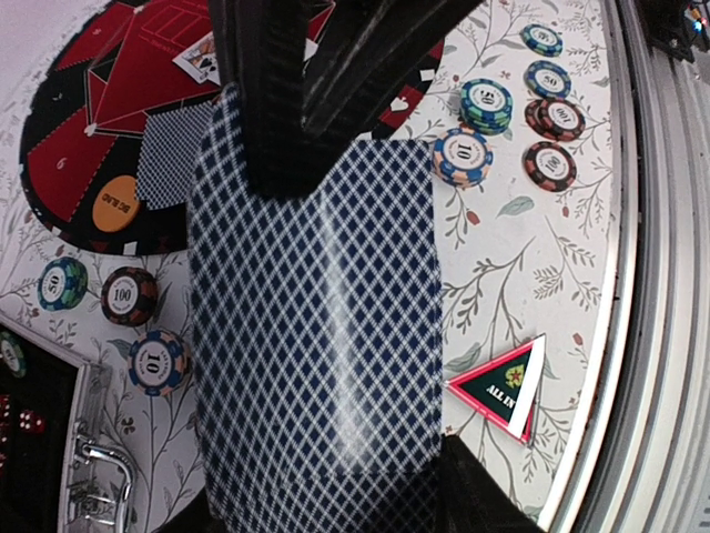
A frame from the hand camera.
- Which one is closer up, pixel [648, 250] or pixel [327, 41]? Reply in plain English.
- Measured from the camera, the closer of pixel [648, 250] and pixel [327, 41] is pixel [327, 41].
- Determine whether pixel [293, 260] is positioned at a distance of less than 20 cm from the camera. (Y/N)
- Y
- which of pixel [533, 500] and pixel [40, 146] does the camera see from farther away
Reply in plain English.
- Out of pixel [533, 500] and pixel [40, 146], the one further from the camera is pixel [40, 146].
- Find the depth of pixel [384, 298]. (in cm) Reply in plain English.
- In camera coordinates, pixel [384, 298] has a depth of 8.3 cm.
- What's the distance from my viewpoint to pixel [143, 434] in cm? Reply in plain English.
- Relative to the camera, pixel [143, 434] sits at a depth of 20.4 cm.
